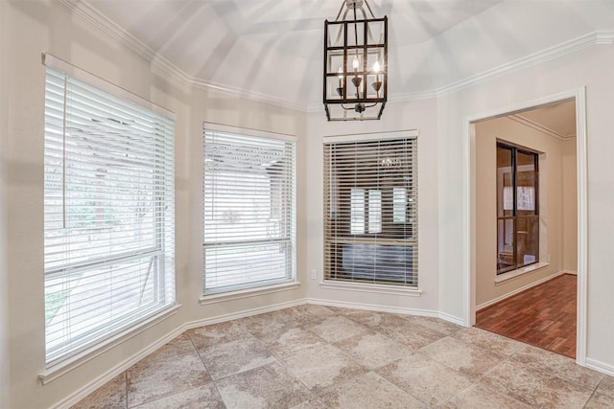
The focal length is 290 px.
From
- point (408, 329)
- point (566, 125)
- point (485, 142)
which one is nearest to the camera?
point (408, 329)

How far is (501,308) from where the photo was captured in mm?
3869

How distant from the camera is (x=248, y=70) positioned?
130 inches

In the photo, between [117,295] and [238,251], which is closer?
[117,295]

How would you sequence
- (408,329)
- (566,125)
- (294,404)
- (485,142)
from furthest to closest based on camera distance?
(566,125) > (485,142) > (408,329) > (294,404)

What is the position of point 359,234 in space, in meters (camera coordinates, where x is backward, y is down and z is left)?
(-3.90, 0.40, -0.70)

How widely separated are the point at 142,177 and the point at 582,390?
154 inches

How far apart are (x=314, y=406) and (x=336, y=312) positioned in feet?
5.71

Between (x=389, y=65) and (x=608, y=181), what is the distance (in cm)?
227

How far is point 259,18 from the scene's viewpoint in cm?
266

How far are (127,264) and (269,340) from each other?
4.96 ft

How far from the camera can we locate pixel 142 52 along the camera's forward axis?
8.42 feet

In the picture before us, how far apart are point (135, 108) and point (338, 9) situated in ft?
6.46

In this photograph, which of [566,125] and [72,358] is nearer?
[72,358]

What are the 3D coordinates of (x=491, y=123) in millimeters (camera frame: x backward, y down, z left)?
(-3943, -1103, -2497)

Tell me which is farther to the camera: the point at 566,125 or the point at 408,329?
the point at 566,125

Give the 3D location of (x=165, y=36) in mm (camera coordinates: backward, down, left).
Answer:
(-2566, -1478, 1245)

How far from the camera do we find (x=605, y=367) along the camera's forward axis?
2.35m

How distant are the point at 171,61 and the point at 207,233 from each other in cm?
180

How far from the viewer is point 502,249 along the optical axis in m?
4.41

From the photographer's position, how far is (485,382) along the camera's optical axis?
7.34 ft

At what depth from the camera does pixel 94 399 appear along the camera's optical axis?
2.07 metres

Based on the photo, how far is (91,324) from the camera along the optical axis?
2.21 metres
